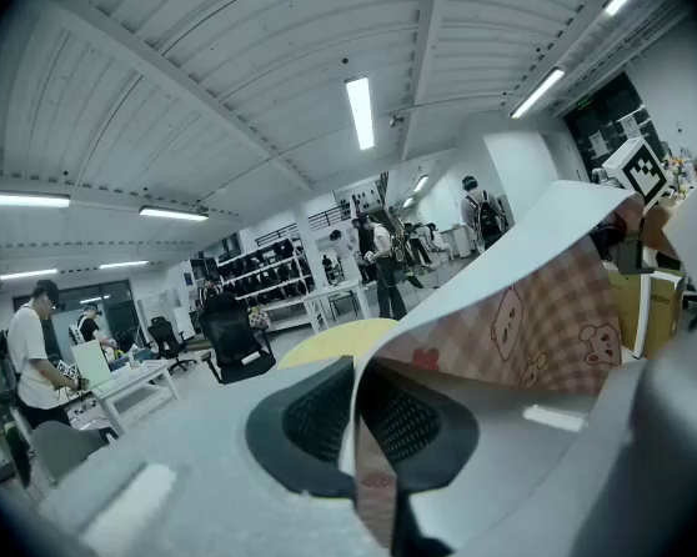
| the point at x=242, y=364 depth estimate | 1.59 m. |
| the point at x=469, y=111 camera range | 2.10 m. |
| front-most of the point at x=314, y=299, the point at x=445, y=271 | The point at x=314, y=299. |
| lens-to-point at x=180, y=202 distance | 2.47 m. |
| direct distance the point at x=469, y=111–the point at x=445, y=271 | 2.98 m. |
| the point at x=314, y=299 to the point at x=235, y=192 dist | 2.48 m. |
| estimated depth of the point at x=386, y=140 | 2.72 m. |
